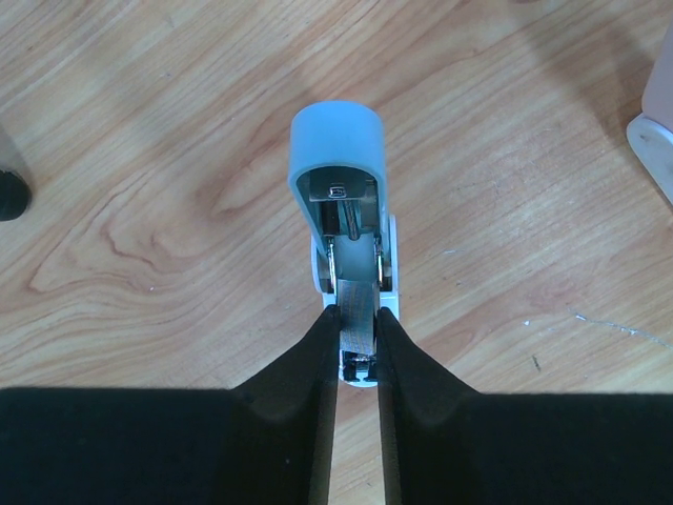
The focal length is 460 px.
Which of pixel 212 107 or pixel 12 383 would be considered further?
pixel 12 383

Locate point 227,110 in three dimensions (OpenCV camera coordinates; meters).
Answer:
(-0.038, -0.050, 0.163)

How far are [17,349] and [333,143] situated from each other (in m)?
0.18

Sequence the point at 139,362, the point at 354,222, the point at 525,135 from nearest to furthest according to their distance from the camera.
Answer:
the point at 354,222
the point at 525,135
the point at 139,362

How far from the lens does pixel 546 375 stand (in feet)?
0.56

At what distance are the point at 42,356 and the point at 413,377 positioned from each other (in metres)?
0.17

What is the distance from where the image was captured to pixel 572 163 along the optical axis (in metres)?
0.15

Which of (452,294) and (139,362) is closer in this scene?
(452,294)

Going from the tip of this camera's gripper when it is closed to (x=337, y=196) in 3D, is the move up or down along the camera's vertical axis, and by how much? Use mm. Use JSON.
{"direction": "up", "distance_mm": 33}

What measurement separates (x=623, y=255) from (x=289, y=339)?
0.13 metres

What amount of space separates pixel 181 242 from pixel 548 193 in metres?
0.14

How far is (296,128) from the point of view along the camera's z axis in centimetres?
10.2

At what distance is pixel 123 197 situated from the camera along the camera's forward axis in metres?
0.17

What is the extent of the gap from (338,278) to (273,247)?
3.6 cm

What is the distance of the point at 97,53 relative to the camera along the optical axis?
16.4cm

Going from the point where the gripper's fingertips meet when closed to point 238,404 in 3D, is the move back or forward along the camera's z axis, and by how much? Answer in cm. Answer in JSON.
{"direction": "back", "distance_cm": 11.0}

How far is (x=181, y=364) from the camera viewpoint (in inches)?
7.35

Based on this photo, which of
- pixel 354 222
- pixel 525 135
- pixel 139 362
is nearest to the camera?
pixel 354 222

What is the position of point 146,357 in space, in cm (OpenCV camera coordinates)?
(-7.7, 4.3, 18.8)

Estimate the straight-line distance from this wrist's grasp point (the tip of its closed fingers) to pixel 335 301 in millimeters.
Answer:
8

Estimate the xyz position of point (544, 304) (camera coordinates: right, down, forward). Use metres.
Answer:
(0.078, 0.019, 0.165)

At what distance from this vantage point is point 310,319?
177 mm

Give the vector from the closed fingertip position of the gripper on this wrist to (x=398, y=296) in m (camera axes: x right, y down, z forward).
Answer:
(0.016, -0.004, 0.021)

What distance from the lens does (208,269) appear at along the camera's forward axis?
0.580ft

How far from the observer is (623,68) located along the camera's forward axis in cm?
14.6

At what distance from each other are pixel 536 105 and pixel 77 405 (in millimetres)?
158

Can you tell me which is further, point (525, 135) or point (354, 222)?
point (525, 135)
